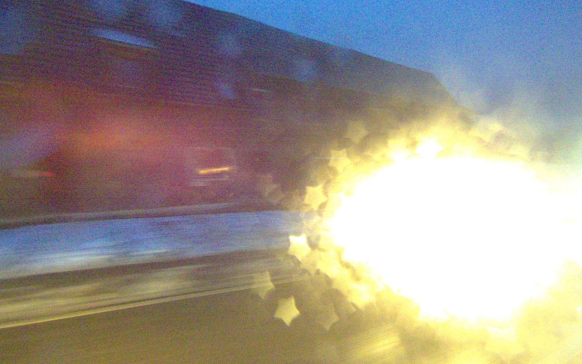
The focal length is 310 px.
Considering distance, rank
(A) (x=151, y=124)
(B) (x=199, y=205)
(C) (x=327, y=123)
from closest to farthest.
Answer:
(A) (x=151, y=124) < (B) (x=199, y=205) < (C) (x=327, y=123)

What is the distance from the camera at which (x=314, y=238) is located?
25.5 feet

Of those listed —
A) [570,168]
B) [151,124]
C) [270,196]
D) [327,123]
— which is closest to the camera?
[570,168]

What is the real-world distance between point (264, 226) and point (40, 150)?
7414 mm

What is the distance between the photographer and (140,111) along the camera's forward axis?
11.0 m

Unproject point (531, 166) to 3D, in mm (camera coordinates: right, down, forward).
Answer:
(3852, -232, 4880)

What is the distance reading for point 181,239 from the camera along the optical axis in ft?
24.2

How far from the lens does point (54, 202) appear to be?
32.4 ft

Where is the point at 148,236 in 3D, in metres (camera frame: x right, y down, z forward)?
(-3.51, 1.29, 7.59)

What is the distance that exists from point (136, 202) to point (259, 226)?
198 inches

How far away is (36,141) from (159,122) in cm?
359

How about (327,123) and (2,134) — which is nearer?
(2,134)

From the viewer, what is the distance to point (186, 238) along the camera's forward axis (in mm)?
7454

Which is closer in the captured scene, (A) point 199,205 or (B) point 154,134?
(B) point 154,134

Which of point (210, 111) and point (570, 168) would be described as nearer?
point (570, 168)

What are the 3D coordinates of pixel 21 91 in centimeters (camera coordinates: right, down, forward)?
(-799, -257, 921)

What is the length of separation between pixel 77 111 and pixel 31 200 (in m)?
2.98

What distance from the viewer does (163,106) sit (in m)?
11.4

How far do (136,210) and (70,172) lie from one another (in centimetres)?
229

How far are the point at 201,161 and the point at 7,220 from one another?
238 inches

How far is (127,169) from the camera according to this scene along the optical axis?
10882mm

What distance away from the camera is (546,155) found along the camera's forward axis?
4773mm

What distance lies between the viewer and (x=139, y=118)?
11.0 m
